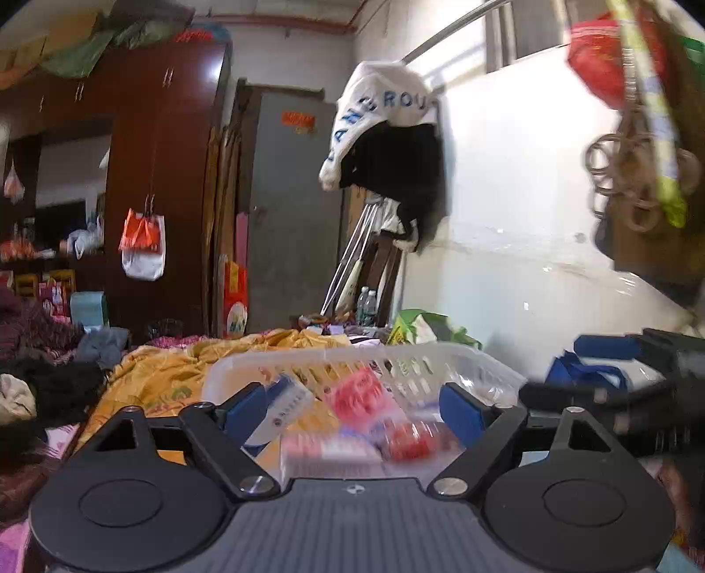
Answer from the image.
Distance from camera to the dark wardrobe @ x=168, y=176 minus distance to the blue bag @ x=584, y=370: what is it?
A. 57.9cm
B. 84.3cm
C. 178.7cm
D. 122.8cm
D. 122.8cm
Distance from camera to the spot at pixel x=532, y=197 minus distance to the pink packet @ x=357, y=390: what is it?
A. 50.7cm
B. 94.1cm
A. 50.7cm
Distance from camera to the spot at pixel x=240, y=276 minus distance to the white slotted plastic basket @ x=361, y=353: what is it?
A. 147.3cm
B. 207.1cm
B. 207.1cm
Distance from camera to the yellow blanket @ x=168, y=370 minus distance to the spot at pixel x=620, y=413: what is it?
A. 85.3cm
B. 209.5cm
C. 133.6cm
D. 54.4cm
A. 85.3cm
Distance from camera to the spot at pixel x=295, y=230 minus distance to the spot at pixel x=189, y=240: what is it?
A. 162.9cm
B. 54.3cm
C. 94.0cm
B. 54.3cm
Distance from camera to the spot at pixel x=239, y=250 minus distance to the spot at pixel x=467, y=91: what is it?
A. 847.9cm
B. 472.9cm
C. 263.8cm
D. 147.1cm
D. 147.1cm
How far apart are the dark wardrobe @ x=168, y=176 and the blue bag @ x=584, y=370 in real space, point to point?
A. 244.2cm
B. 112.3cm
A. 244.2cm
What is the Euclidean distance between the spot at pixel x=239, y=250 and the yellow blanket @ x=168, y=370?
A. 53.6cm
B. 116.9cm
C. 79.2cm
D. 172.7cm
D. 172.7cm
